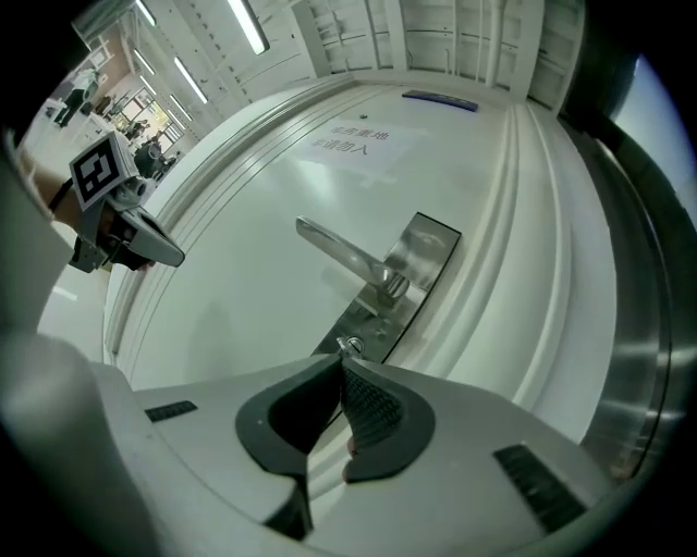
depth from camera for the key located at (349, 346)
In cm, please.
17.1 cm.
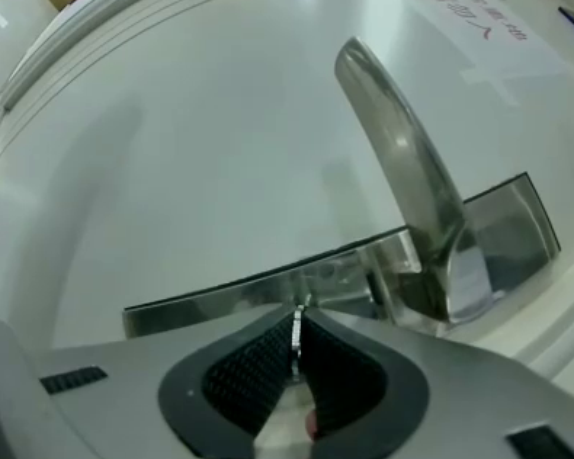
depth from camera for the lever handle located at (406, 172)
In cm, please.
7.5 cm.
